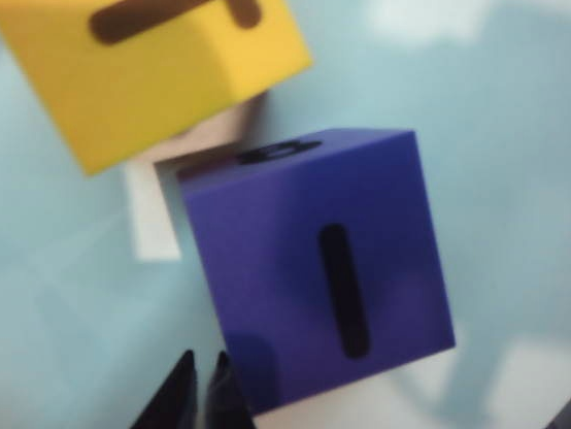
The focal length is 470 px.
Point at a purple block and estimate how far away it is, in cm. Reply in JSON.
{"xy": [311, 225], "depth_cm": 9.8}
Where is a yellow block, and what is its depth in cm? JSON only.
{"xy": [140, 34], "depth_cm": 8.7}
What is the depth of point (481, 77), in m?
0.151
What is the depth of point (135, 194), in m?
0.141
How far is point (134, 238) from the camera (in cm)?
14.3
